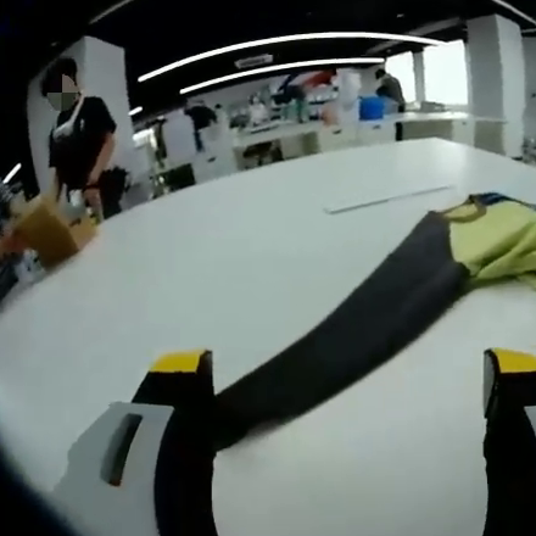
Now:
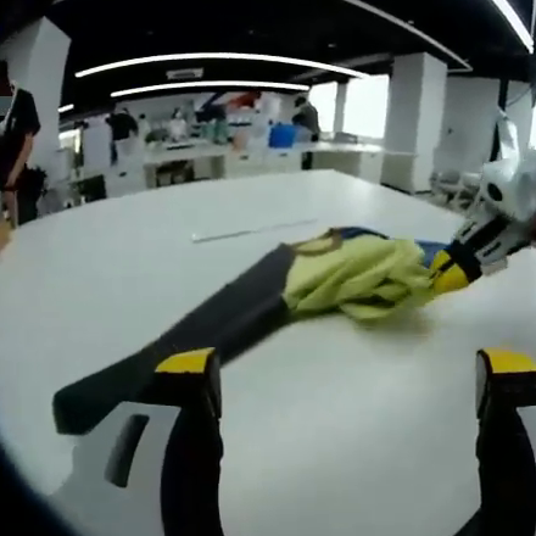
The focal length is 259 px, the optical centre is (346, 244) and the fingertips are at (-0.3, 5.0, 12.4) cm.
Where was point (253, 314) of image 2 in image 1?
[439, 283]
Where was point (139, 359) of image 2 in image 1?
[304, 346]
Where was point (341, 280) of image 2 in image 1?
[528, 248]
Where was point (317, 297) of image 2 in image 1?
[501, 266]
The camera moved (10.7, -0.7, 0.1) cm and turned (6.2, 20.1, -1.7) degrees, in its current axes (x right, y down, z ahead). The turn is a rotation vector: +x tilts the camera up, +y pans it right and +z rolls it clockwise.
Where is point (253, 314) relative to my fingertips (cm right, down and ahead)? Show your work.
In image 1: (439, 283)
Lens distortion: too large to triangulate
Depth by eye ~ 28.5 cm
Right of the camera ~ -11.0 cm
Down from the camera ~ 8.3 cm
Offset = (right, down, depth) - fingertips = (-11.0, 8.3, 28.5) - (-0.3, 5.0, 12.4) = (-10.7, 3.3, 16.1) cm
Is that point where the fingertips would close? no
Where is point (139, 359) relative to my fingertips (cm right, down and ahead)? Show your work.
In image 1: (304, 346)
Lens distortion: too large to triangulate
Depth by eye ~ 18.6 cm
Right of the camera ~ -21.9 cm
Down from the camera ~ 12.2 cm
Offset = (right, down, depth) - fingertips = (-21.9, 12.2, 18.6) - (-0.3, 5.0, 12.4) = (-21.6, 7.2, 6.2) cm
Is that point where the fingertips would close? no
